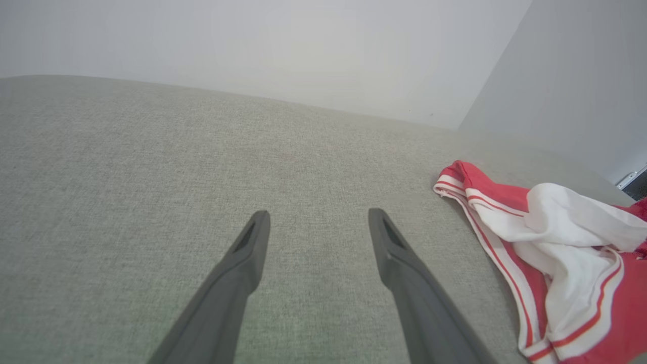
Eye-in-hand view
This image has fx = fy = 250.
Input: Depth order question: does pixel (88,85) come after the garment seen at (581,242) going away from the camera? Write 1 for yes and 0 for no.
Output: 1
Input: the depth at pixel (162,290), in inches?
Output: Around 5.3 in
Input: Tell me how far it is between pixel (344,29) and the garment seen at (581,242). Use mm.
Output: Around 507 mm
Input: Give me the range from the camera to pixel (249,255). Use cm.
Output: Around 7.5 cm
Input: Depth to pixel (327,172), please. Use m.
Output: Around 0.237 m
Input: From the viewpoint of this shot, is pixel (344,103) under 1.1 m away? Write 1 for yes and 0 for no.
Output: 1
